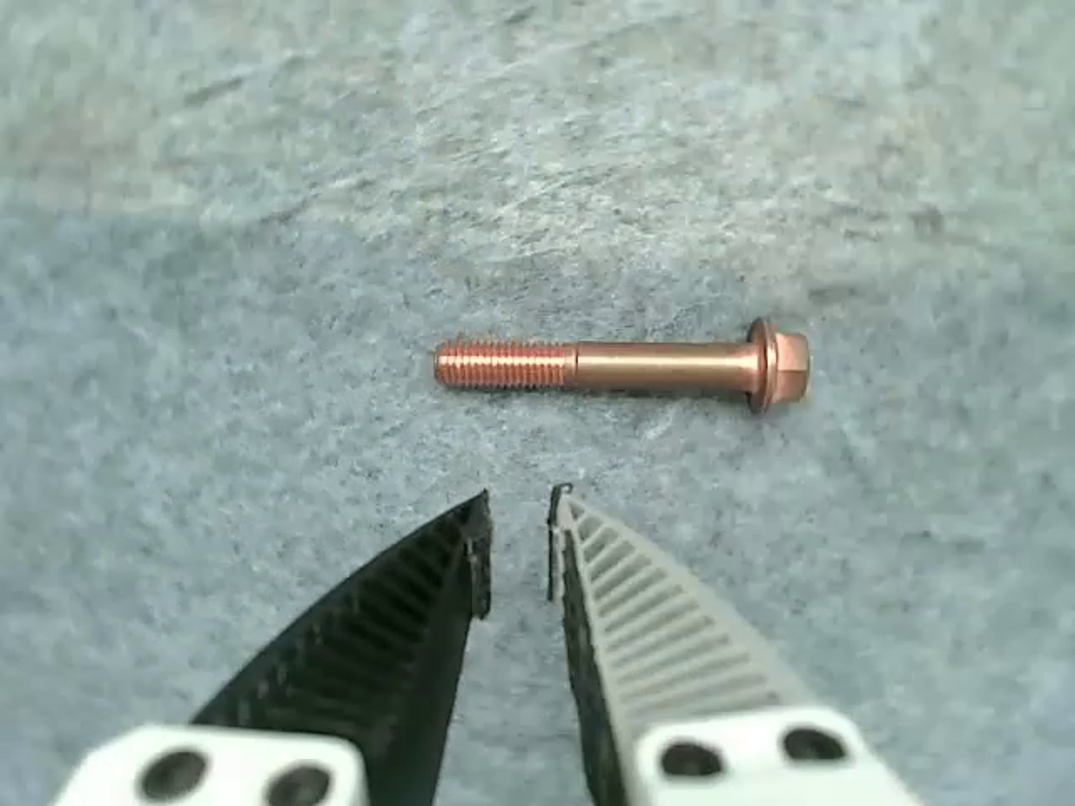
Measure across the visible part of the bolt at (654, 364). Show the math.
Real size ≈ 7.6 cm
Opposite edges: (434, 364), (808, 364)
Size in the image = 808 - 434 = 374 px
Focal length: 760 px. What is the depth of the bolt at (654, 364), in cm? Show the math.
Depth = focal length · real size / size in the image = 760 · 7.6 / 374 = 15.4 cm
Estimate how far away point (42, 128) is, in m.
0.153
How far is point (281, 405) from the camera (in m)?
0.168
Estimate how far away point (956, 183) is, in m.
0.151
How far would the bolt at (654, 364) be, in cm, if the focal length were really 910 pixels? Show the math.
Depth = focal length · real size / size in the image = 910 · 7.6 / 374 = 18.5 cm
